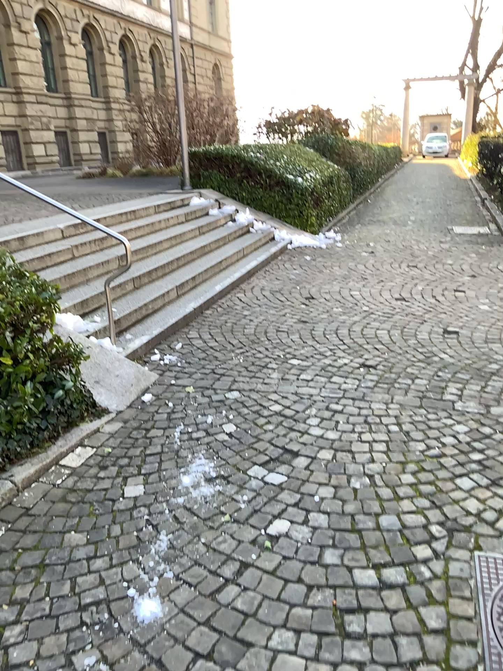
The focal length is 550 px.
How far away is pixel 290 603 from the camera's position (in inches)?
80.7

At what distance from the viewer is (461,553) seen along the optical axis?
7.41 ft

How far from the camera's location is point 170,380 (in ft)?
13.7

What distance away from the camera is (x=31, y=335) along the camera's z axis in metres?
3.13

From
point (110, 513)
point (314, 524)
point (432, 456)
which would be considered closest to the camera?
point (314, 524)

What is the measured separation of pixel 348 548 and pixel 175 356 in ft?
8.45

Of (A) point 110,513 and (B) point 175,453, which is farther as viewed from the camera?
(B) point 175,453

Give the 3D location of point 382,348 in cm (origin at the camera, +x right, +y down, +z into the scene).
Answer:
(109, 17, 457)

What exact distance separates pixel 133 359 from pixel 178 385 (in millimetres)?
629

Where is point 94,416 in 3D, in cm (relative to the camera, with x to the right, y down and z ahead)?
(-100, 57, 357)

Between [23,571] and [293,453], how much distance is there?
56.9 inches

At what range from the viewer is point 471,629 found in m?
1.91

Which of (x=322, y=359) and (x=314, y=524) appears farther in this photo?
(x=322, y=359)

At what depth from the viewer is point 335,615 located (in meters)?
1.98

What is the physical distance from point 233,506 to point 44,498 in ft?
3.14

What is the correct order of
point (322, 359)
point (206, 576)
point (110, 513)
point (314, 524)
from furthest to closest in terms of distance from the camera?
point (322, 359) → point (110, 513) → point (314, 524) → point (206, 576)

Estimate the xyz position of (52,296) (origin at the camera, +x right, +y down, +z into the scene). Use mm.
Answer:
(-1185, -191, 3320)

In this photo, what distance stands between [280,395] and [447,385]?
117cm

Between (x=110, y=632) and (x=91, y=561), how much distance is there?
0.41 metres

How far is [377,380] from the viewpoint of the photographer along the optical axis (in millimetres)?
4000

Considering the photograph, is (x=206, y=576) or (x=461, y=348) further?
(x=461, y=348)

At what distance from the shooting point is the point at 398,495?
104 inches

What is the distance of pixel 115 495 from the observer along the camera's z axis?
2779mm
